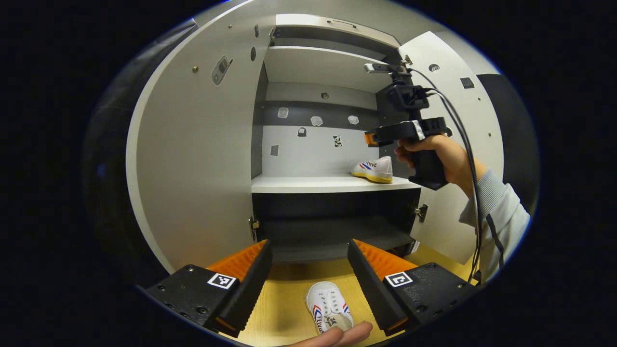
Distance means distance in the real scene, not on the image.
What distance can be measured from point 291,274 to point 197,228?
0.401 metres

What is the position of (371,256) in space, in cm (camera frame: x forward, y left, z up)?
(10.6, -5.4, -7.9)

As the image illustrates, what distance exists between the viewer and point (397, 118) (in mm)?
445

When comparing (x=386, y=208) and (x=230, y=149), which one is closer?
(x=230, y=149)

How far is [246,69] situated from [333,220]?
55.9 cm

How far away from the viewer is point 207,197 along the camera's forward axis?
0.125 metres

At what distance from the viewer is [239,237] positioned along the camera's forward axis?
205 mm

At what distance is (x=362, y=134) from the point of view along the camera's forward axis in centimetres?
56.0

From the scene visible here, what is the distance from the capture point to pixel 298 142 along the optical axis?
539 mm

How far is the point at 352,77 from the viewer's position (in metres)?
0.452

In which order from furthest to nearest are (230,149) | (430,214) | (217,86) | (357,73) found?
(357,73)
(430,214)
(230,149)
(217,86)

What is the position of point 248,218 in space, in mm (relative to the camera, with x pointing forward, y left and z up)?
(265, 112, -94)

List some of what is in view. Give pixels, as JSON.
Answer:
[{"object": "yellow wooden floor", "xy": [284, 308]}, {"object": "white cabinet shelf", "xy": [313, 183]}]

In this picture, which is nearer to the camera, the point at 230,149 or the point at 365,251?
the point at 365,251

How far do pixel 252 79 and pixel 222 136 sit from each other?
164 millimetres

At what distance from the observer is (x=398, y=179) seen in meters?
0.425

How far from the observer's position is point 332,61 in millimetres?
368

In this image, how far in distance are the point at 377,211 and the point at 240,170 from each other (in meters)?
0.576
